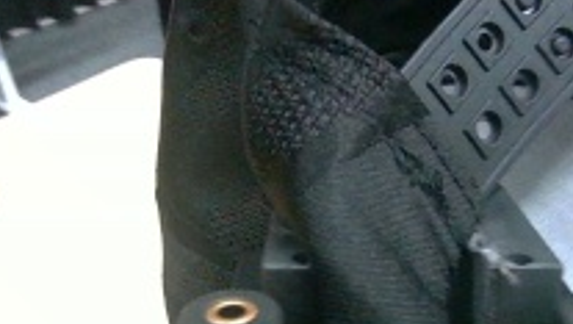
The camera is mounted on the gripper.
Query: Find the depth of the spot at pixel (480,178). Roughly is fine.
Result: It's 90 mm away.
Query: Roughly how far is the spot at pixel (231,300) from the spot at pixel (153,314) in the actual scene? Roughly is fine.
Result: ~294 mm
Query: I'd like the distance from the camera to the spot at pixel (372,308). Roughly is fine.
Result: 80 mm, roughly.
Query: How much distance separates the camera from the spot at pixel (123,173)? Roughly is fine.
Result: Estimated at 478 mm.
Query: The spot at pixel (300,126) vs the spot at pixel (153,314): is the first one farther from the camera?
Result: No.
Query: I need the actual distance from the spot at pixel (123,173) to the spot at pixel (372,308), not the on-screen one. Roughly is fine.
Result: The distance is about 421 mm.
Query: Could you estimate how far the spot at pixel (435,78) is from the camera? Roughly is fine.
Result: Around 91 mm.
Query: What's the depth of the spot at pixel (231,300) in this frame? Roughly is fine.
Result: It's roughly 78 mm from the lens.
